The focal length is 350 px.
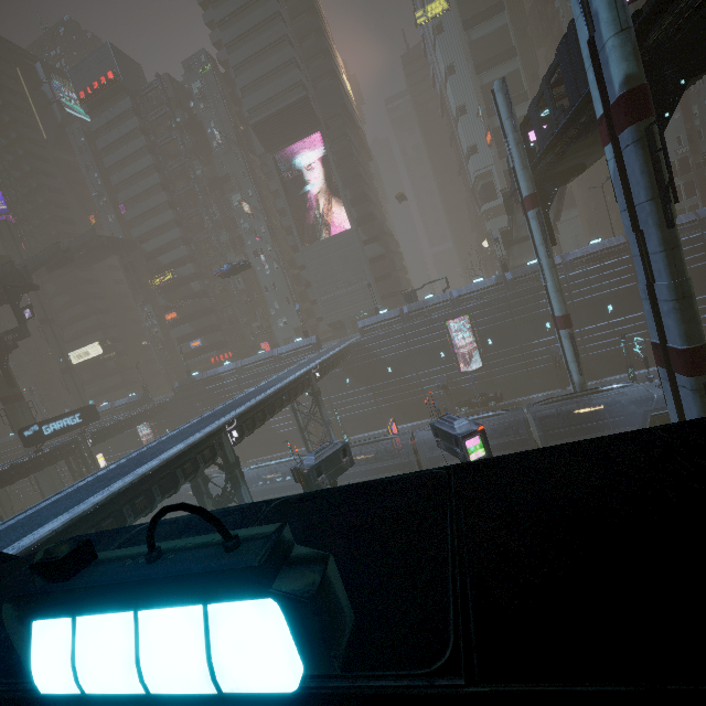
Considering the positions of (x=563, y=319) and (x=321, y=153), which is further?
(x=321, y=153)

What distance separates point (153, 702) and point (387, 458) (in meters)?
27.6

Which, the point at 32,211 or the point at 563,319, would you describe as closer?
the point at 563,319

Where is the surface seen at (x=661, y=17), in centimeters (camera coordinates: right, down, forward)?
(966, -1053, 1106)

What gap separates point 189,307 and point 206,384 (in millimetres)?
16645

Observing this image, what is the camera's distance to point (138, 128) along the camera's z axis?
5650 cm

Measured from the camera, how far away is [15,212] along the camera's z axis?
212ft

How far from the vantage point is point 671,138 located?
4406cm

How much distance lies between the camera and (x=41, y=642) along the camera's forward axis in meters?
1.27

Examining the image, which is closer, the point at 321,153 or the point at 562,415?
the point at 562,415

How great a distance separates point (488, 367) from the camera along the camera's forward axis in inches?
1604

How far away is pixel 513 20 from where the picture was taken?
164 feet

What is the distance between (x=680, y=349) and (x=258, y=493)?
32.4 meters

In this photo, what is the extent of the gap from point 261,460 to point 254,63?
55.0 m

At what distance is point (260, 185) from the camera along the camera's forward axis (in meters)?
58.9

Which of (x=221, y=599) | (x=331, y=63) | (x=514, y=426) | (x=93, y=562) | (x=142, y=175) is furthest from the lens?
(x=142, y=175)

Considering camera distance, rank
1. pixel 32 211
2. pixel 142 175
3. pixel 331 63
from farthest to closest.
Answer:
pixel 32 211, pixel 142 175, pixel 331 63

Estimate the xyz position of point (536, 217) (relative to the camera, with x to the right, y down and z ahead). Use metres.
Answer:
(13.12, -9.65, 25.22)

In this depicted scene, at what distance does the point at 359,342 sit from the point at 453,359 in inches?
455

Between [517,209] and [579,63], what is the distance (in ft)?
71.3

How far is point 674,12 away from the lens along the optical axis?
10.5 metres

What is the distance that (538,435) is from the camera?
86.9ft

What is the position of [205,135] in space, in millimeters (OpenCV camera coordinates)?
(-24992, -36973, 59906)
